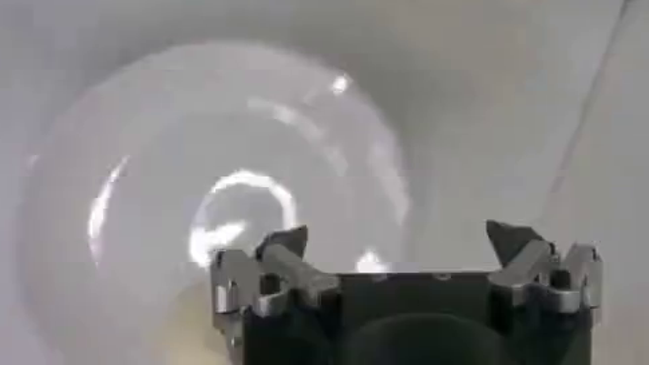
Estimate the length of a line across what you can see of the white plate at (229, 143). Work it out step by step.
Real size ≈ 30.1 cm
Edges: (28, 302), (369, 101)
Size in pixels = √((369 - 28)² + (302 - 101)²) = 396 px
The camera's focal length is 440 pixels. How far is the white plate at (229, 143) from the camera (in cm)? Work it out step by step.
Distance from the camera = focal length · real size / size in pixels = 440 · 30.1 / 396 = 33.4 cm
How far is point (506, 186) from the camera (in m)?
0.483
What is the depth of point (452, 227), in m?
0.465
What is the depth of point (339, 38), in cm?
39.6
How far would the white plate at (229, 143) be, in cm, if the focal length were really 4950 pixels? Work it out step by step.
Distance from the camera = focal length · real size / size in pixels = 4950 · 30.1 / 396 = 376.2 cm
